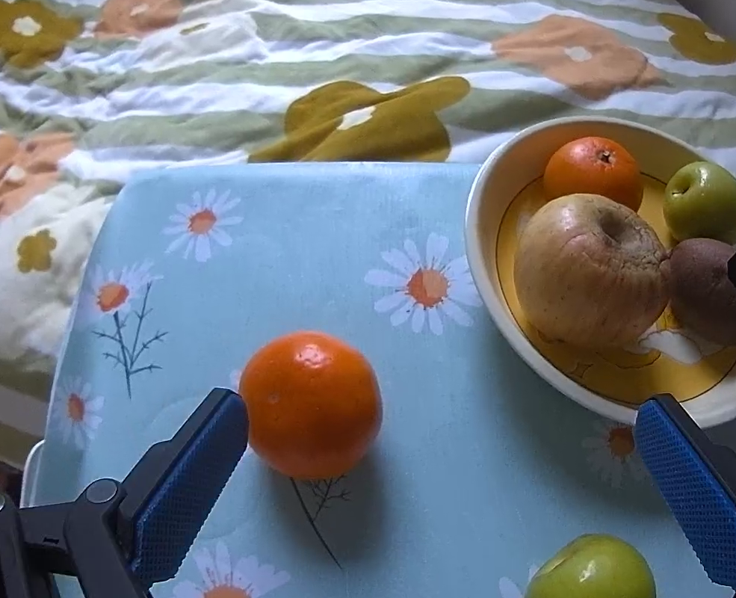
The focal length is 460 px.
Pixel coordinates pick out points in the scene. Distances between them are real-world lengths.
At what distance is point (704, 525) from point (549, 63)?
28.49 inches

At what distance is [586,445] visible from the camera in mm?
192

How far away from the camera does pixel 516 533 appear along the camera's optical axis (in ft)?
0.580

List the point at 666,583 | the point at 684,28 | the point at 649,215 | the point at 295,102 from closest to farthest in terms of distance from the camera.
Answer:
the point at 666,583
the point at 649,215
the point at 295,102
the point at 684,28

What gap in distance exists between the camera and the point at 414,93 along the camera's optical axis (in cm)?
56.6

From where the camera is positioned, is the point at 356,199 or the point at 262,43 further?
the point at 262,43

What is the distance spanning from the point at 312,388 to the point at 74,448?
0.492ft

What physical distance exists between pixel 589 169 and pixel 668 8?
3.342ft

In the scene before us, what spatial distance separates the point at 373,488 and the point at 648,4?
45.45 inches

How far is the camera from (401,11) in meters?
0.717

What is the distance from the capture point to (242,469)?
20.1cm

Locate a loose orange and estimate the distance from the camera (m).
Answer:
(311, 404), 0.166 m

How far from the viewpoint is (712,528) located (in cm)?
6.2

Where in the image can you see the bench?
(486, 478)

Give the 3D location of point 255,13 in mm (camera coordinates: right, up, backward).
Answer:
(-235, 529, -735)

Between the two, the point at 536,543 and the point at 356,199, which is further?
the point at 356,199

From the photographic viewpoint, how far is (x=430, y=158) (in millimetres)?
523

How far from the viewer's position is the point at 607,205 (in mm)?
180

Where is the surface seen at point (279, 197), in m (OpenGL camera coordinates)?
(-0.056, 0.062, -0.280)
